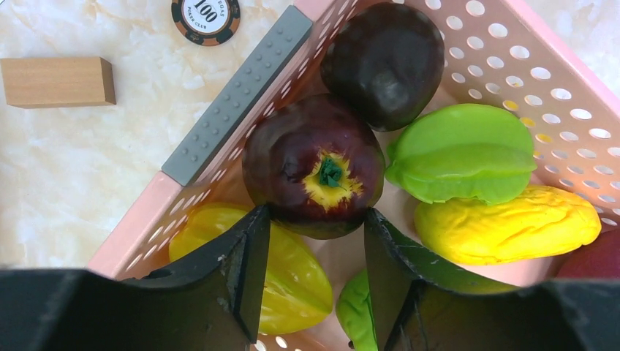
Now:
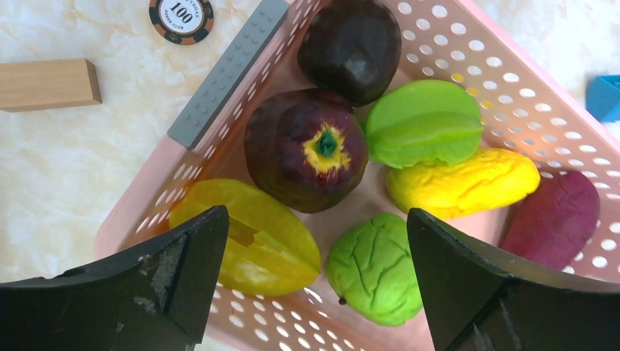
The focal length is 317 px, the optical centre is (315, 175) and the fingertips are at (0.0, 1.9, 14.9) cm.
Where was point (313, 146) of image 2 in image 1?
[315, 179]
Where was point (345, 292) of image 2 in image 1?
[354, 341]
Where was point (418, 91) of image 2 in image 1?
[462, 116]
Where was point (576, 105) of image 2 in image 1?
out of view
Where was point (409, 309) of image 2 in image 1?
out of view
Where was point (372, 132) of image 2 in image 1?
[402, 158]
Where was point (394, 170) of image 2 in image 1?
[423, 204]
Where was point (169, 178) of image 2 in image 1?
[165, 214]
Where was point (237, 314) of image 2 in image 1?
out of view
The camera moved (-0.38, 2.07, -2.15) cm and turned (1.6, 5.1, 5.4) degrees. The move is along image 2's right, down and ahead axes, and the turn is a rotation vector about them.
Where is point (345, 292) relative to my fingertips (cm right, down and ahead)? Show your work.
Match in image 1: (354, 341)
Lens distortion: small
With the camera's turn undone = (354, 341) rotated by (-1.6, -5.1, -5.4) degrees = (342, 348)
Parallax in y = 348 - 292 = 56 px
Pixels from centre = 348 - 175 = 173 px
Depth = (focal length × move down - pixels from centre × move ahead) / parallax = (317 × 2.07 - 173 × (-2.15)) / 56 = (656.19 - (-371.95)) / 56 = 1028.14 / 56 = 18.4 cm
Right of the camera = (x - centre x) × depth / focal length = (345 - 315) × 18.4 / 317 = 1.7 cm
Down from the camera = (y - centre y) × depth / focal length = (292 - 175) × 18.4 / 317 = 6.8 cm
Offset = (right, down, depth) - fingertips = (1.7, 6.8, 18.4) - (0.0, 1.9, 14.9) = (1.7, 4.9, 3.5) cm
Is that point where the fingertips would close? no
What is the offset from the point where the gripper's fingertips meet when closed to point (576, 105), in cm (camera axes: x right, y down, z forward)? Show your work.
Match in image 1: out of view, so can't triangulate
Estimated depth ≈ 18.1 cm
Right of the camera ≈ 15.2 cm
Down from the camera ≈ -4.1 cm
Offset = (right, down, depth) - fingertips = (15.2, -4.1, 18.1) - (0.0, 1.9, 14.9) = (15.2, -6.0, 3.2) cm
Is that point where the fingertips would close? no
